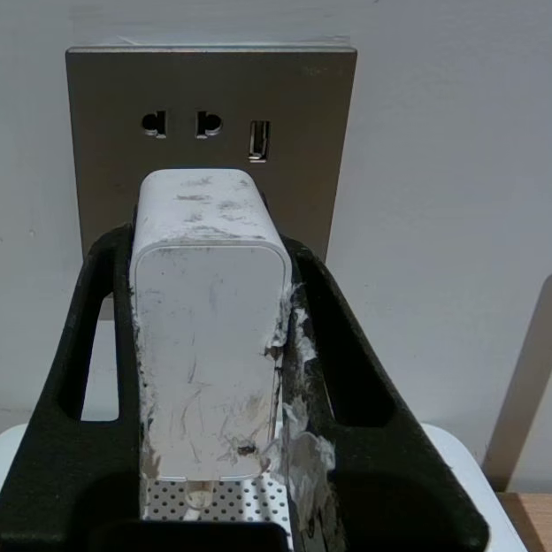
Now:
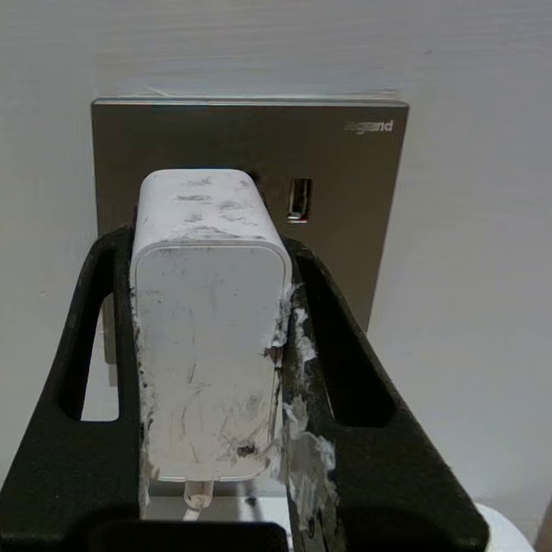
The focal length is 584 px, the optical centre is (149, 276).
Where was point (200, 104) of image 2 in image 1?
[166, 52]
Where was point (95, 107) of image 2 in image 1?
[70, 55]
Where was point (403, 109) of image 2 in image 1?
[352, 54]
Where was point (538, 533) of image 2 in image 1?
[486, 452]
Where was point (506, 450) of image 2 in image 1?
[456, 375]
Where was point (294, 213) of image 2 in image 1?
[254, 154]
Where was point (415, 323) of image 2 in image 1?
[370, 257]
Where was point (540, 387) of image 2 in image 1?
[485, 316]
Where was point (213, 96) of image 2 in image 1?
[179, 44]
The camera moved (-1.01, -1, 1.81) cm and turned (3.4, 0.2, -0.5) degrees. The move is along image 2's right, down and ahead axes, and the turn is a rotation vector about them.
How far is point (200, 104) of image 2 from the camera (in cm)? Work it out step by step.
In image 1: (166, 52)
Lens distortion: small
With the camera's turn undone = (166, 52) rotated by (-3.4, -0.2, 0.5) degrees = (165, 91)
Parallax in x = 165 − 200 = -35 px
Pixels from centre = 165 − 149 = 16 px
Depth = (focal length × move right − pixels from centre × move ahead) ÷ parallax = (584 × (-1.01) − 16 × 1.81) ÷ (-35) = (-589.84 − 28.96) ÷ (-35) = -618.8 ÷ (-35) = 17.7 cm
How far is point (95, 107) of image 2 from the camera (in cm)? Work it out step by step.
In image 1: (70, 55)
Lens distortion: small
With the camera's turn undone = (70, 55) rotated by (-3.4, -0.2, 0.5) degrees = (71, 93)
Parallax in x = 71 − 95 = -24 px
Pixels from centre = 71 − 149 = -78 px
Depth = (focal length × move right − pixels from centre × move ahead) ÷ parallax = (584 × (-1.01) − (-78) × 1.81) ÷ (-24) = (-589.84 − (-141.18)) ÷ (-24) = -448.66 ÷ (-24) = 18.7 cm
